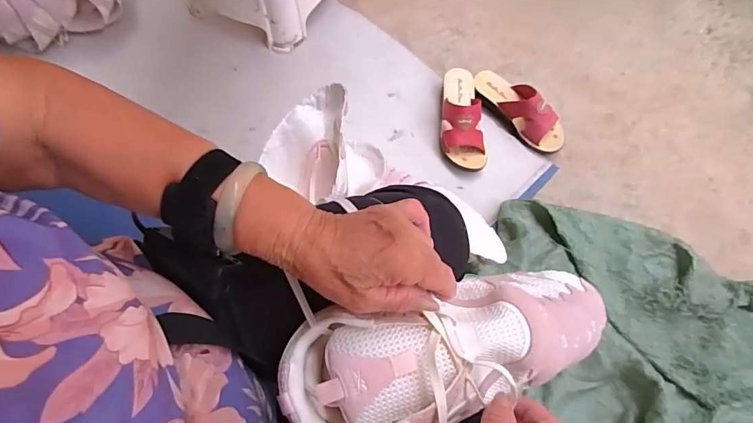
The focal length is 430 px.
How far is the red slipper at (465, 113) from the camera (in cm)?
86.5
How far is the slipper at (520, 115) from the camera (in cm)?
88.9
